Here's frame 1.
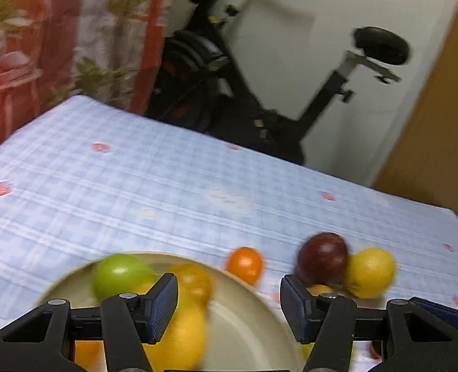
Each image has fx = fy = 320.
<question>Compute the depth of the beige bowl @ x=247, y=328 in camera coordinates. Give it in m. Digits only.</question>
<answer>0.242</answer>
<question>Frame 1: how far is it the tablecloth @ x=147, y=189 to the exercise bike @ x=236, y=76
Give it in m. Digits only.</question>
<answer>0.883</answer>
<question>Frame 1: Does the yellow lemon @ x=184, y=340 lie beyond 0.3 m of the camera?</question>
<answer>Nope.</answer>
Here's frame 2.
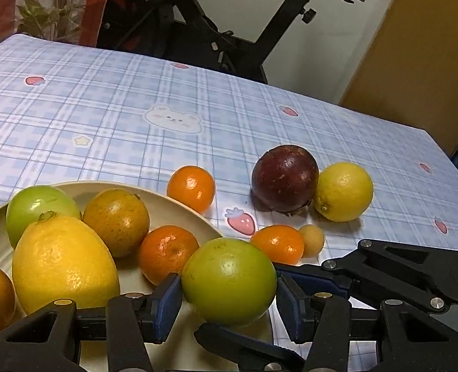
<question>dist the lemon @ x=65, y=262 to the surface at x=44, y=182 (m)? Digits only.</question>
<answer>0.136</answer>
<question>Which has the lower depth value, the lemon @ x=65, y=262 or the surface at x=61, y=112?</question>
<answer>lemon @ x=65, y=262</answer>
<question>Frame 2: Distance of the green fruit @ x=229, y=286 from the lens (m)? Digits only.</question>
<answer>0.133</answer>
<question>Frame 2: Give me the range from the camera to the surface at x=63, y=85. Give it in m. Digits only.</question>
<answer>0.341</answer>
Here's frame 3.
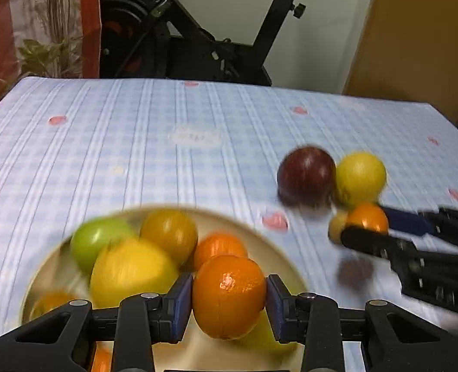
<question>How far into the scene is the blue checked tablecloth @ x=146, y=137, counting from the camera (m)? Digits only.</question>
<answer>0.373</answer>
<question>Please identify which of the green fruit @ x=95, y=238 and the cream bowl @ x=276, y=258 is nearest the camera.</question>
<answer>green fruit</answer>
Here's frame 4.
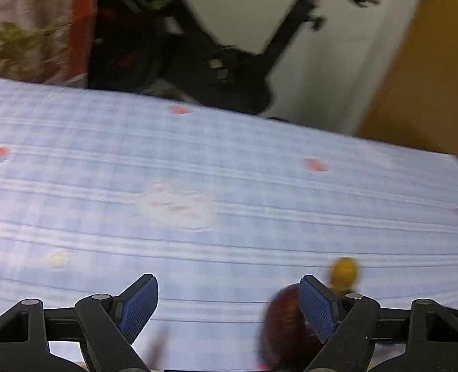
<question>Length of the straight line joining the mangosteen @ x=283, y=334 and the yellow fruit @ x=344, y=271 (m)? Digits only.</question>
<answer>0.101</answer>
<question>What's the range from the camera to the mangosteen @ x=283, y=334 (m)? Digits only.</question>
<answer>0.155</answer>
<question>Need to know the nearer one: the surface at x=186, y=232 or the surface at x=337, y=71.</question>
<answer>surface at x=186, y=232</answer>
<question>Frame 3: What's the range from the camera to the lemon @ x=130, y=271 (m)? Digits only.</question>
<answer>0.160</answer>
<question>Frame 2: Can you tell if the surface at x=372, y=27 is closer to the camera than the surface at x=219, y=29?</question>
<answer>Yep.</answer>
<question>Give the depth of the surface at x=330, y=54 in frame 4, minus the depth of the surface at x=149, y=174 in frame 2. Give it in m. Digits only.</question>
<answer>0.844</answer>
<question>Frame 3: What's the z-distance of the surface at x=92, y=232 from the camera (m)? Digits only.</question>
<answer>0.198</answer>
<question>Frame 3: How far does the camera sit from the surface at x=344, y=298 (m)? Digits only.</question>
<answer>0.240</answer>
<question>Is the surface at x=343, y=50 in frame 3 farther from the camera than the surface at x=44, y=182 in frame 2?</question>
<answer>Yep.</answer>
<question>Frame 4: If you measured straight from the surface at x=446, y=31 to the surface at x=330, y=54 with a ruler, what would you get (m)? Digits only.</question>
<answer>0.693</answer>
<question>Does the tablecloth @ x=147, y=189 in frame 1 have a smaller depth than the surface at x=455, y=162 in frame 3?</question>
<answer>Yep.</answer>
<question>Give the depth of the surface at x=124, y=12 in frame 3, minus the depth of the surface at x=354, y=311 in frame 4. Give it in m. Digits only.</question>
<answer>0.947</answer>
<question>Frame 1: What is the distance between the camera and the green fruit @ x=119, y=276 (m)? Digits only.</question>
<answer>0.205</answer>
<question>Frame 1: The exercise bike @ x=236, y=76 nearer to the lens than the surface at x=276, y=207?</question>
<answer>Nope.</answer>
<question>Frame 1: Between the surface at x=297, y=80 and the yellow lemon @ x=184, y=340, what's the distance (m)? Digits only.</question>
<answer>1.316</answer>
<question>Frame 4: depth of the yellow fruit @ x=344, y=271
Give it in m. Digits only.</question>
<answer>0.235</answer>
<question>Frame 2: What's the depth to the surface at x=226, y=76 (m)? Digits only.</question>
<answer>0.492</answer>
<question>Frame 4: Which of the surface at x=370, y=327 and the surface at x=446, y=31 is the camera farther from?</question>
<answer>surface at x=446, y=31</answer>
